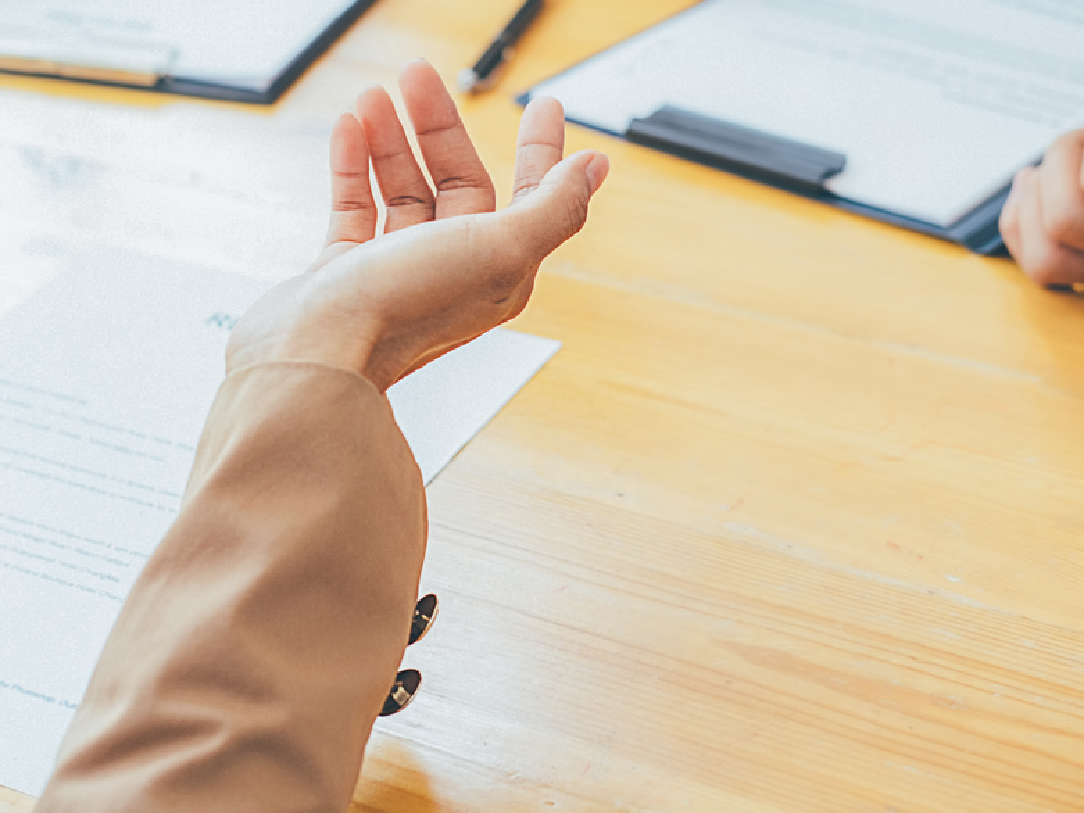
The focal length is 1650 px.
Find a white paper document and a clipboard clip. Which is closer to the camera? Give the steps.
White paper document: pixel (40, 504), depth ≈ 60.8 cm
Clipboard clip: pixel (737, 149), depth ≈ 78.3 cm
Depths: 60.8 < 78.3
Answer: white paper document
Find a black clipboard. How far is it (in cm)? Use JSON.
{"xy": [182, 83], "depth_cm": 84.5}
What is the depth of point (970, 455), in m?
0.638
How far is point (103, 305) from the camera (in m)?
0.698
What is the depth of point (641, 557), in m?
0.599
